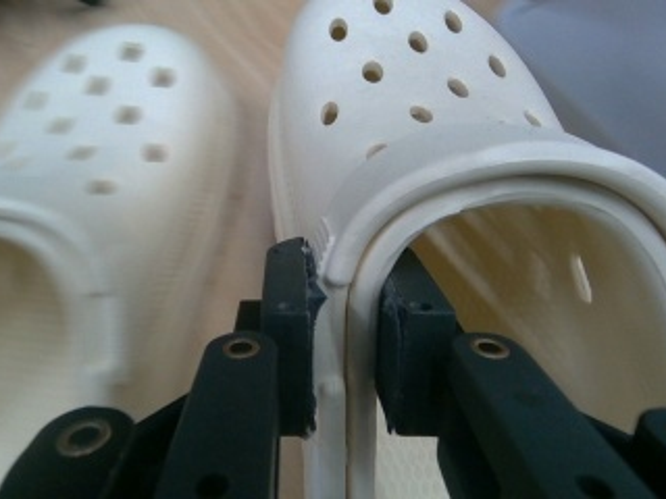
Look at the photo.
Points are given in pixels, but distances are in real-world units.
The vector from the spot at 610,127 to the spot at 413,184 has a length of 21.4 centimetres.
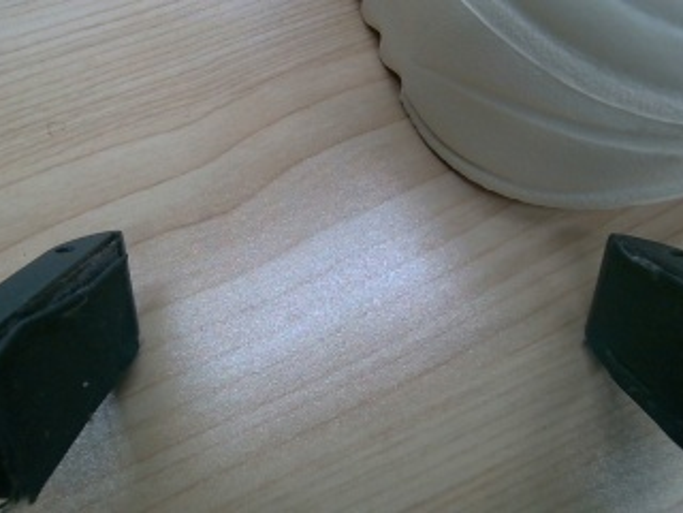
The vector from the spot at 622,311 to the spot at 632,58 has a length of 4.1 centimetres.
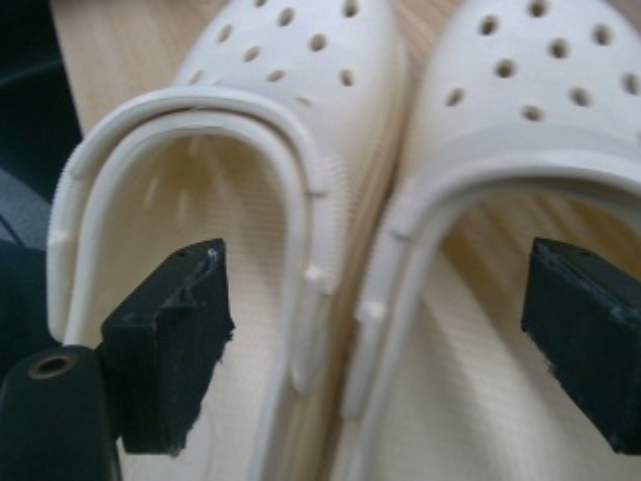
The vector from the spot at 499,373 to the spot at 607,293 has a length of 11.1 centimetres.
